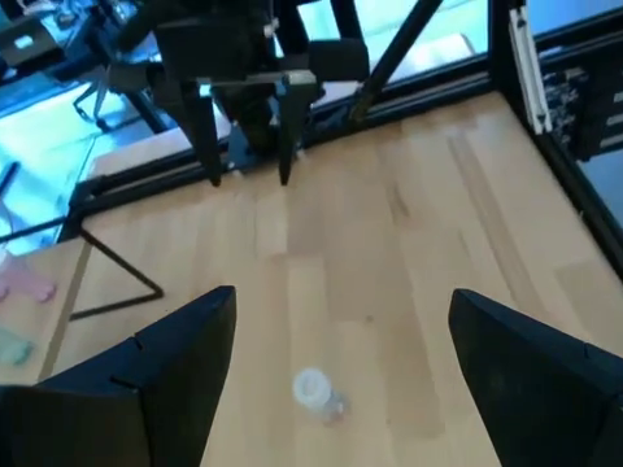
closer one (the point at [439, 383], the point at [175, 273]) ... the point at [439, 383]
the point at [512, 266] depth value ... 17.4 inches
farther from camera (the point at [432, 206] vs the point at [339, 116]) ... the point at [339, 116]
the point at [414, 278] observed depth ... 18.5 inches
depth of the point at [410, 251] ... 19.4 inches
